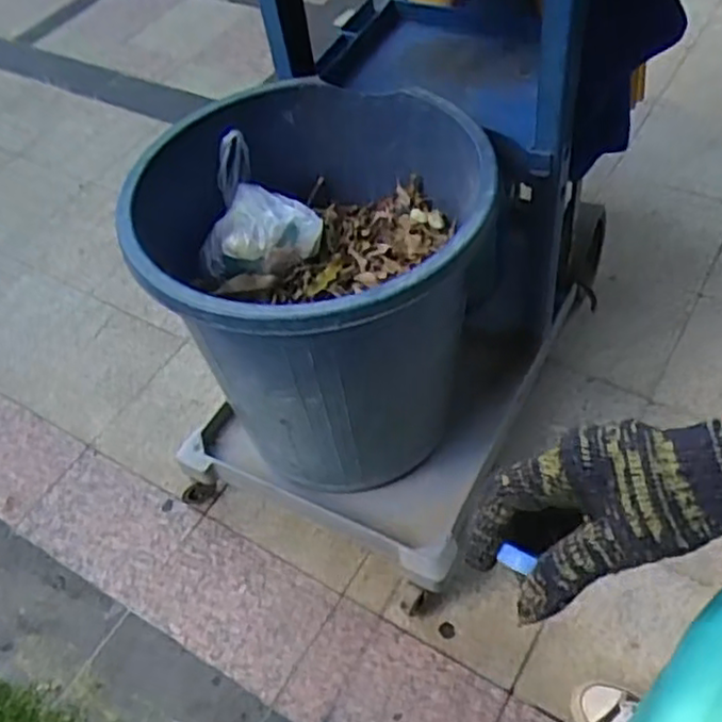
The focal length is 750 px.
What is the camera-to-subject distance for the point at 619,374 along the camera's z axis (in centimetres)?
145.8

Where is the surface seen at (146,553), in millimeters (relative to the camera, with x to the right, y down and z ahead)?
(-372, 333, 1307)

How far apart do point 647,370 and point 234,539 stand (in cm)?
84.4

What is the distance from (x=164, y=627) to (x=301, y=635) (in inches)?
8.88

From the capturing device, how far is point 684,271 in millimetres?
1635

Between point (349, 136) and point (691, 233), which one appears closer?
point (349, 136)

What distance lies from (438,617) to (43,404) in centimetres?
87.6

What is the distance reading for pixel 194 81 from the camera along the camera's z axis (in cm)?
204.6

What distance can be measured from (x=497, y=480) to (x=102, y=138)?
5.657 feet

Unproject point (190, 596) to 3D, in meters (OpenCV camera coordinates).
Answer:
(-0.284, 0.392, 1.255)

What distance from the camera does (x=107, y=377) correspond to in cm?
151.5

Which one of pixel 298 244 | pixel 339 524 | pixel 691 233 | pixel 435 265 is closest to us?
pixel 435 265

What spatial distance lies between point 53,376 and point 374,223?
80.5 centimetres

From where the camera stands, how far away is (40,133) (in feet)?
5.973

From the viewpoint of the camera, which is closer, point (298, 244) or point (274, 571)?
point (298, 244)

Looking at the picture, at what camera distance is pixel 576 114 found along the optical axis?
1078mm

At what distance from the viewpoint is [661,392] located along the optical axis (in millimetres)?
1443

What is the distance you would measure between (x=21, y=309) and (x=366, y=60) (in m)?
0.941

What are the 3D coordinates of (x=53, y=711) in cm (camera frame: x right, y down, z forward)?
(-47.2, 53.9, 116.0)

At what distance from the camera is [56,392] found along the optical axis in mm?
1510

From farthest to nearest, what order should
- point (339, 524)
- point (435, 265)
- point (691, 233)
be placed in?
point (691, 233) > point (339, 524) > point (435, 265)

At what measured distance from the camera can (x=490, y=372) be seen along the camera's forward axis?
4.480 ft

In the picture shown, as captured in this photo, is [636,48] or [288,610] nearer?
[636,48]
